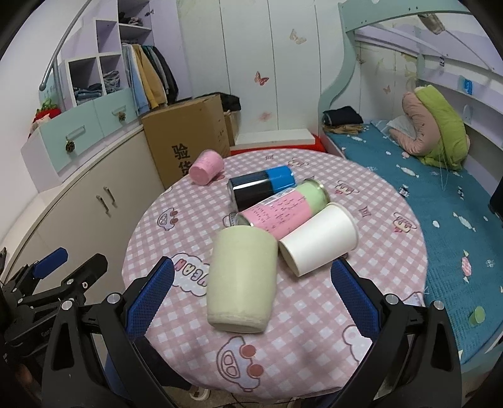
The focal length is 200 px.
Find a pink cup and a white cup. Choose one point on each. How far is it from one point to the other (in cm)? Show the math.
Pink cup: pixel (208, 164), depth ≈ 42.1 cm
White cup: pixel (241, 275), depth ≈ 17.4 cm
Difference across the image ≈ 17.7 cm
Depth difference = 42.1 − 17.4 = 24.7 cm
Total distance = √(difference across the image² + depth difference²) = √(17.7² + 24.7²) = 30.4 cm
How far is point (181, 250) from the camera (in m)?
0.292
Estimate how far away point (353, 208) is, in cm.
31.7
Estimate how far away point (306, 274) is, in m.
0.235
